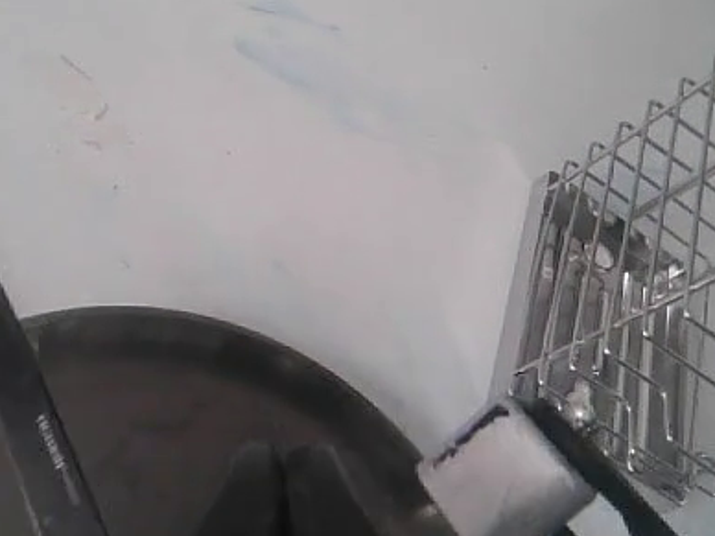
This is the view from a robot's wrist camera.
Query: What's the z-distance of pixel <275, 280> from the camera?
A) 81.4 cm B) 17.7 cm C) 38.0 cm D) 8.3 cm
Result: C)
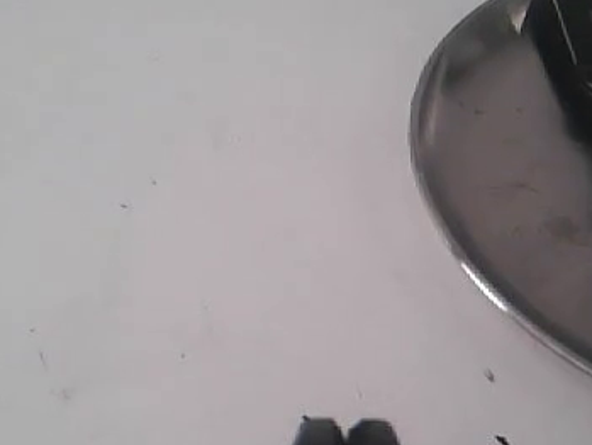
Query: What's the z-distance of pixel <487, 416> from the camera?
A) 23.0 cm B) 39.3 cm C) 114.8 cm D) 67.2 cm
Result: A)
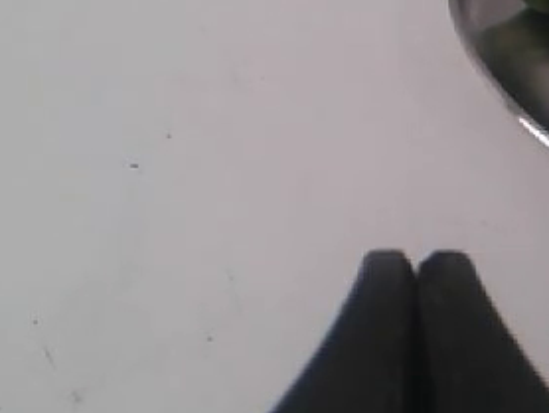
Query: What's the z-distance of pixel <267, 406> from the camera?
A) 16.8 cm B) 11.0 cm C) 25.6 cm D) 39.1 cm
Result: C)
